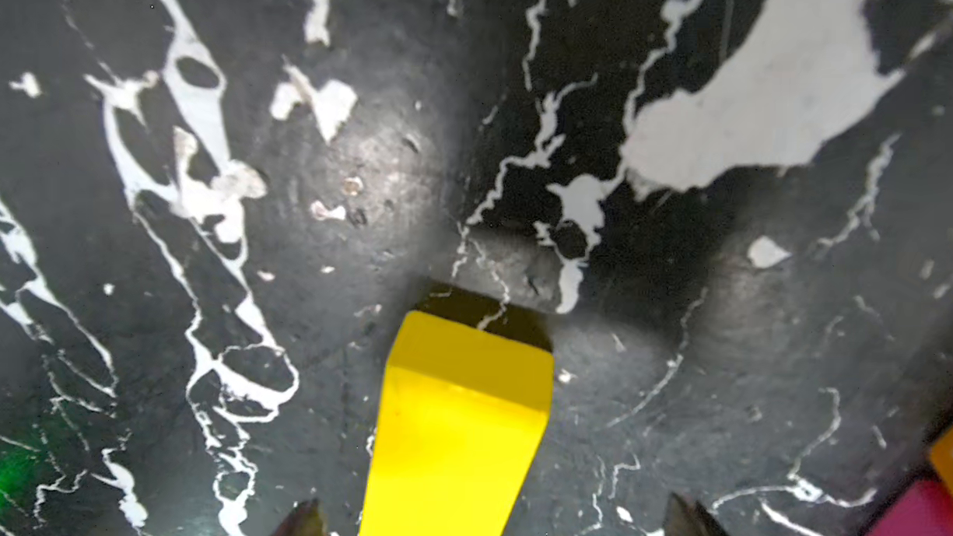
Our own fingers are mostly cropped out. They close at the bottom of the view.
Query: Determine how far the end effector tips are from the yellow block.
1) 1.5 cm
2) 2.7 cm
Result: 1
